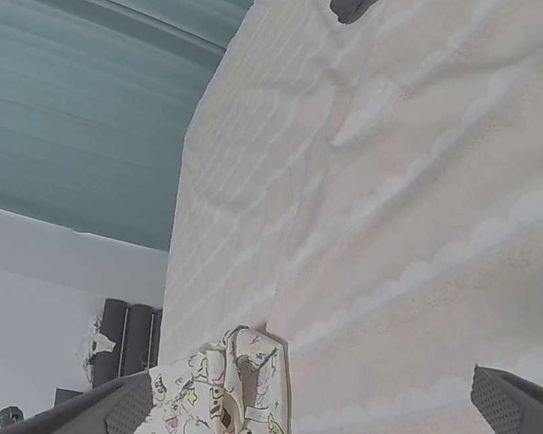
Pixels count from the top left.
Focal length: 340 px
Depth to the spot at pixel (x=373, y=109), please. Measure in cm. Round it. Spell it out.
Twenty-nine centimetres.
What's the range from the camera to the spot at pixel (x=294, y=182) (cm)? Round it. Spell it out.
Forty-one centimetres.
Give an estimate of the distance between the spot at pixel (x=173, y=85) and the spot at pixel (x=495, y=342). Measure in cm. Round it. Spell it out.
One hundred seventy-five centimetres.
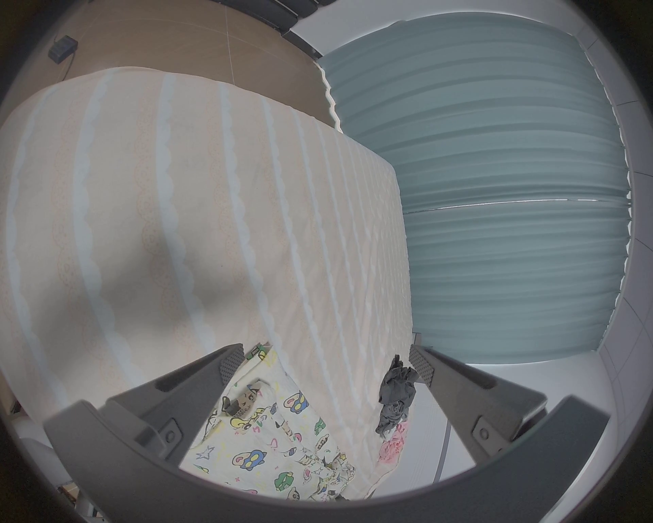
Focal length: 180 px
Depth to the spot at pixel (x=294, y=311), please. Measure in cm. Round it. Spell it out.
Twenty-five centimetres.
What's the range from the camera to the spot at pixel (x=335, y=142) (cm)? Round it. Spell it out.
Forty centimetres.
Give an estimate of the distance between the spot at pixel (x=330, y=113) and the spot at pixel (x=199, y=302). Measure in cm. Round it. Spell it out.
One hundred eighty centimetres.
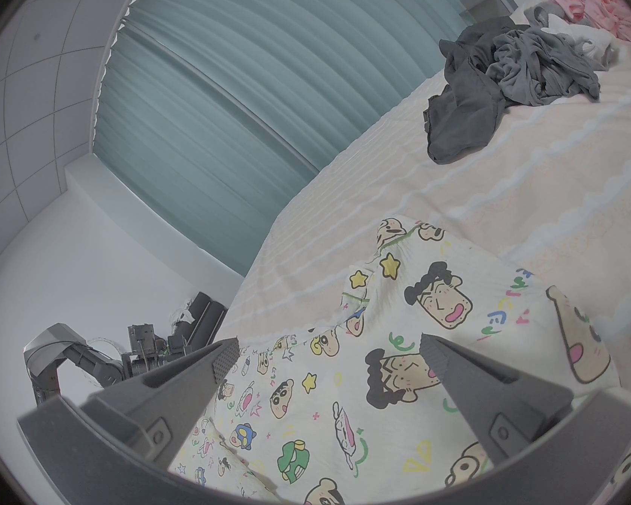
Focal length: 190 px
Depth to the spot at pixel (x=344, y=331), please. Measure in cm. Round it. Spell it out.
Twenty centimetres.
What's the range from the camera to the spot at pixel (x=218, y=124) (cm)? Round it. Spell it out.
One hundred twenty-two centimetres.
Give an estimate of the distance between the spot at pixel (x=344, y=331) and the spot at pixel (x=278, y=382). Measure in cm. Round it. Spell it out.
Thirteen centimetres.
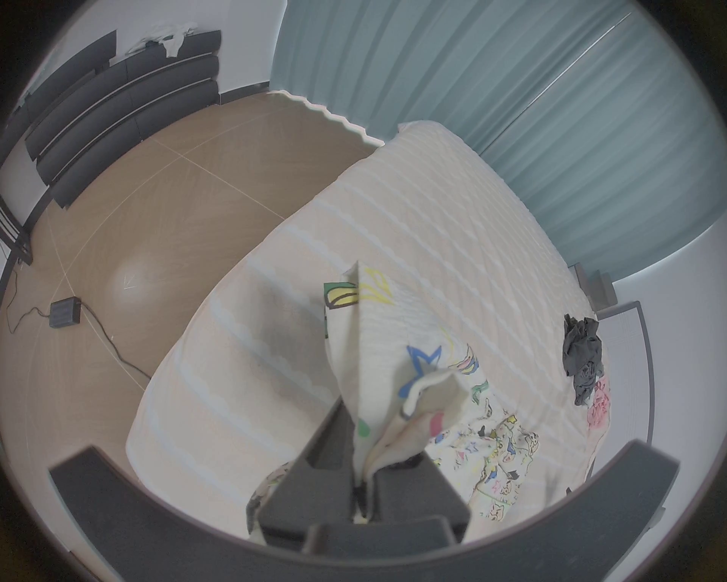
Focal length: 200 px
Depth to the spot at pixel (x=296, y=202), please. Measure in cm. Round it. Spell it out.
Eighty-one centimetres.
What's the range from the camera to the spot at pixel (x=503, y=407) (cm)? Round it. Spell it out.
Thirty-one centimetres.
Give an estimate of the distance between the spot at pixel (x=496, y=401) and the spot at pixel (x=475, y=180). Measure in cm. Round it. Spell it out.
Seventy-four centimetres.
